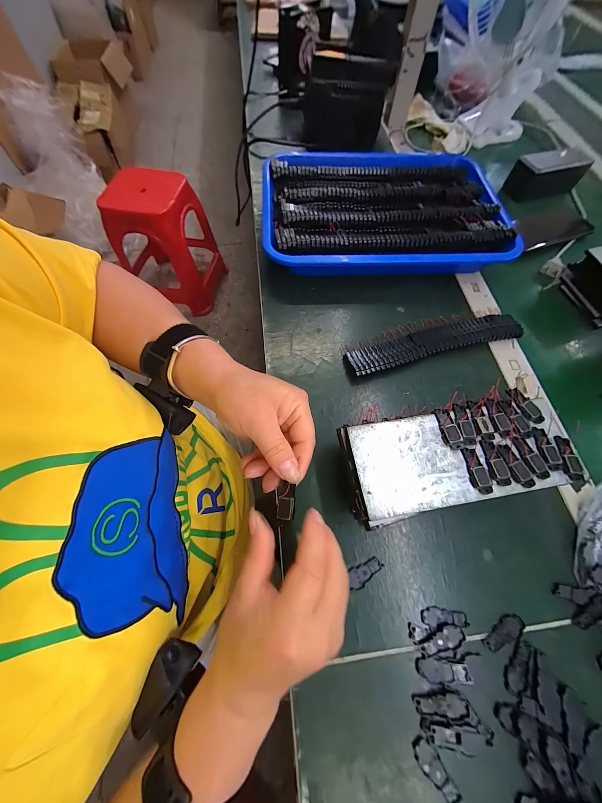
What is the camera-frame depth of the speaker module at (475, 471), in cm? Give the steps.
Edge pixels: (464, 448), (487, 494)
Physical size parallel to the image plane ~ 4.4 cm
Apparent size = sqrt((487 - 464)**2 + (494 - 448)**2) = 51 px
Focal length ~ 280 px
Depth = focal length * physical size / apparent size = 280 * 4.4 / 51 = 24.2 cm
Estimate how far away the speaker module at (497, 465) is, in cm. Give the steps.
Edge pixels: (485, 439), (505, 486)
Physical size parallel to the image plane ~ 4.4 cm
Apparent size = sqrt((505 - 485)**2 + (486 - 439)**2) = 51 px
Depth = focal length * physical size / apparent size = 280 * 4.4 / 51 = 24.2 cm
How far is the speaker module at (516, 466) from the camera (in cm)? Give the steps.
Edge pixels: (505, 444), (528, 488)
Physical size parallel to the image plane ~ 4.3 cm
Apparent size = sqrt((528 - 505)**2 + (488 - 444)**2) = 50 px
Depth = focal length * physical size / apparent size = 280 * 4.3 / 50 = 24.1 cm
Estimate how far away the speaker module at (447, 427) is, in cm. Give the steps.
Edge pixels: (439, 409), (457, 449)
Physical size parallel to the image plane ~ 4.0 cm
Apparent size = sqrt((457 - 439)**2 + (449 - 409)**2) = 44 px
Depth = focal length * physical size / apparent size = 280 * 4.0 / 44 = 25.5 cm
